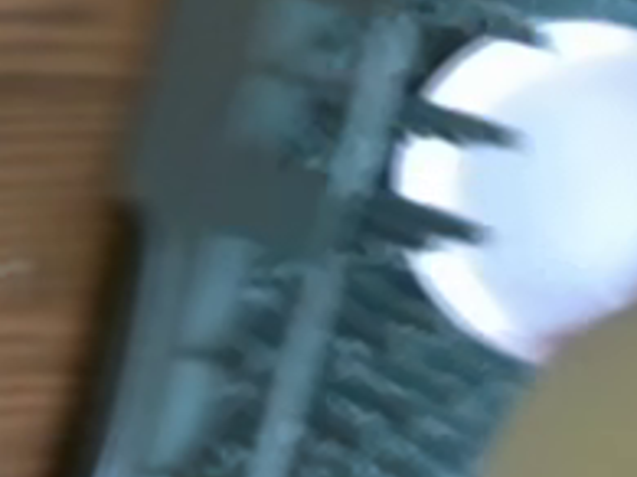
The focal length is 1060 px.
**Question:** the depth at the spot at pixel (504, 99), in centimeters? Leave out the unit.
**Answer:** 53.2

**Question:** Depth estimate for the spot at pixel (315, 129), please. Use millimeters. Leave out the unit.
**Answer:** 391

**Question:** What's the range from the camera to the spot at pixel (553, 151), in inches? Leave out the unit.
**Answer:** 21.4

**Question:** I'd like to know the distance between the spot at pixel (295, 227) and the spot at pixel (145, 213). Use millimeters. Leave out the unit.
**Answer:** 70

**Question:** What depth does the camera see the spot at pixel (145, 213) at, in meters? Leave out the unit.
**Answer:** 0.431

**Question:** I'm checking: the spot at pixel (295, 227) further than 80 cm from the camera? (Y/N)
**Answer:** N.

